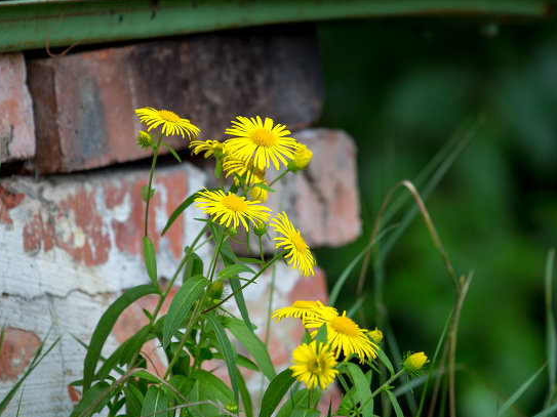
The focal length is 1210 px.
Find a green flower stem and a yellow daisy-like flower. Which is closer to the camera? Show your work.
Green flower stem: pixel (151, 176), depth ~ 74.5 cm
Yellow daisy-like flower: pixel (261, 141), depth ~ 83.1 cm
Depths: 74.5 < 83.1
Closer: green flower stem
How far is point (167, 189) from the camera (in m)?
1.006
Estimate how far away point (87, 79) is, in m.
0.959
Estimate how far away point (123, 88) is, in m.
0.980
